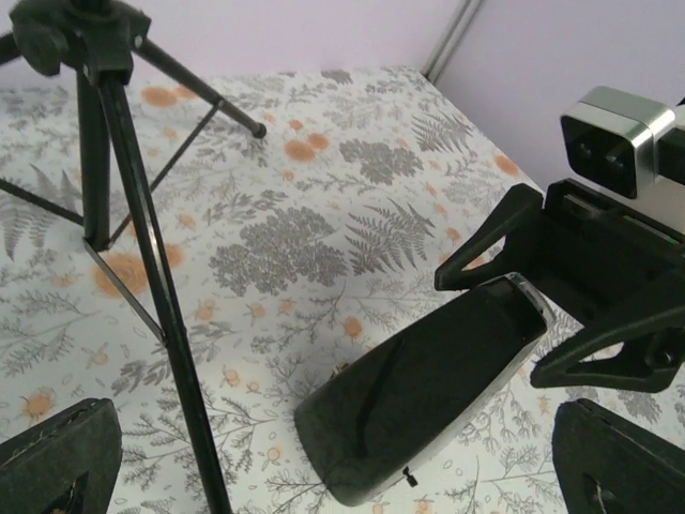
Estimate the distance from the camera to the metronome at pixel (430, 387).
[A] 13.2 centimetres
[B] 27.2 centimetres

B

Judging from the image, how far is the point at (203, 161) from the metronome at pixel (430, 387)?
[A] 25.7 centimetres
[B] 36.4 centimetres

B

What is the distance between the camera and the point at (299, 485)?
[A] 60.5 centimetres
[B] 34.0 centimetres

B

Okay, how far behind the point at (414, 373) does the point at (203, 161) sit?
[A] 161.6 centimetres
[B] 84.7 centimetres
[C] 44.4 centimetres
[D] 23.3 centimetres

D

Please estimate how far the point at (348, 407) lies from the point at (374, 130).
[A] 11.0 centimetres
[B] 46.8 centimetres
[C] 22.7 centimetres

B

i need the depth for the point at (412, 345)
[A] 13.5 centimetres
[B] 27.9 centimetres
[C] 19.4 centimetres

B

